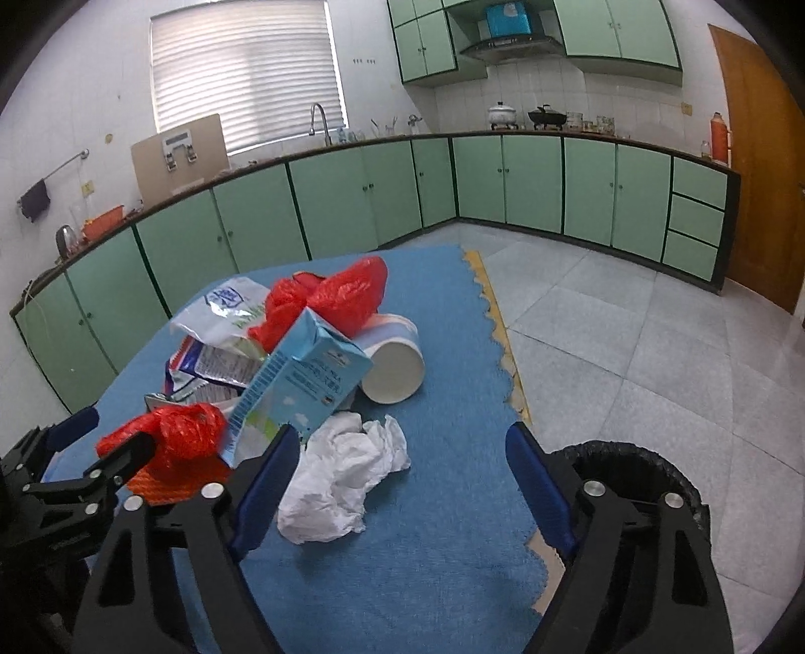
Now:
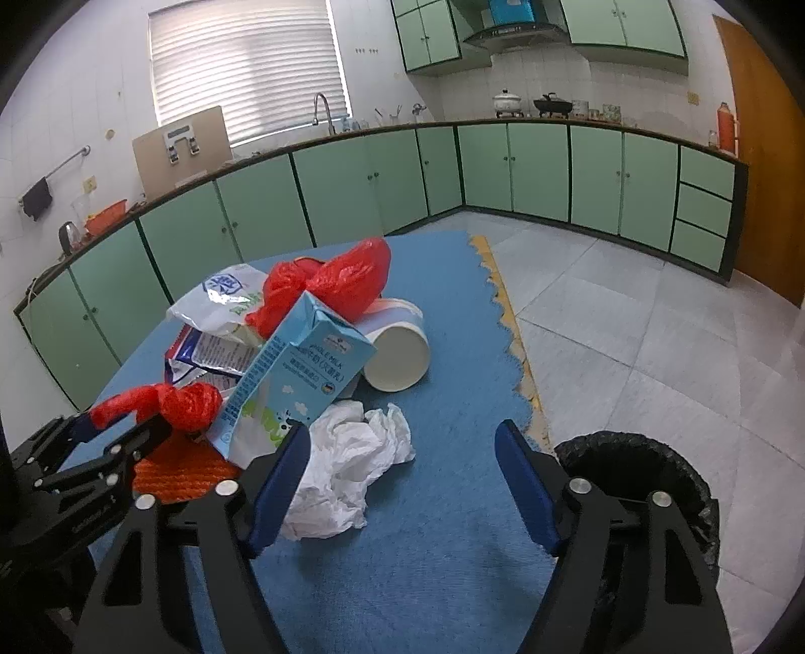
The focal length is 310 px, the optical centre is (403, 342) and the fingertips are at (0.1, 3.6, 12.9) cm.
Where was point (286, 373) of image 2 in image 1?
[288, 385]
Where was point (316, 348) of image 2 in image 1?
[317, 362]
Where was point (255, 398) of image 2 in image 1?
[259, 409]
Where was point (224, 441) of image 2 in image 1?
[229, 450]
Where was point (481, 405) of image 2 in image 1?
[474, 417]
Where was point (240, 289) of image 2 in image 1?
[241, 302]
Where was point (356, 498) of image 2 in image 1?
[355, 504]
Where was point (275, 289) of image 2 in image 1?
[277, 305]
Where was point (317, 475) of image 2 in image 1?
[318, 482]
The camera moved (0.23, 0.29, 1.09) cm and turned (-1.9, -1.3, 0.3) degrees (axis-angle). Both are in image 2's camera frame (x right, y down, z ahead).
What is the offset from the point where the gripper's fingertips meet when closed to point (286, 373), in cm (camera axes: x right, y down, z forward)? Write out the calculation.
Match in image 1: (288, 385)
Lens distortion: small
With the camera's turn undone = (288, 385) rotated by (1.9, 1.3, -0.3) degrees = (297, 375)
Shift in x = 297 - 286 = 11 px
Pixels from centre = 297 - 403 = -106 px
Depth = (focal length * move right - pixels from centre * move ahead) / shift = (310 * 0.23 - (-106) * 1.09) / 11 = (71.3 - (-115.54)) / 11 = 186.84 / 11 = 17.0 cm
Right of the camera ≈ -6.8 cm
Down from the camera ≈ 1.8 cm
From the fingertips = (right, down, depth) - fingertips = (-6.8, 1.8, 17.0) - (0.1, 3.6, 12.9) = (-6.9, -1.8, 4.1) cm
Between the fingers? no
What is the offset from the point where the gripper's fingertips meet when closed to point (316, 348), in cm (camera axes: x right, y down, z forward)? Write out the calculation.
Match in image 1: (317, 362)
Lens distortion: small
With the camera's turn undone = (317, 362) rotated by (1.9, 1.3, -0.3) degrees = (325, 352)
Shift in x = 325 - 316 = 9 px, too small to triangulate
Depth by eye ≈ 17.8 cm
Right of the camera = (x - centre x) * depth / focal length = (316 - 403) * 17.8 / 310 = -5.0 cm
Down from the camera = (y - centre y) * depth / focal length = (348 - 342) * 17.8 / 310 = 0.3 cm
From the fingertips = (right, down, depth) - fingertips = (-5.0, 0.3, 17.8) - (0.1, 3.6, 12.9) = (-5.1, -3.3, 4.9) cm
Between the fingers? no
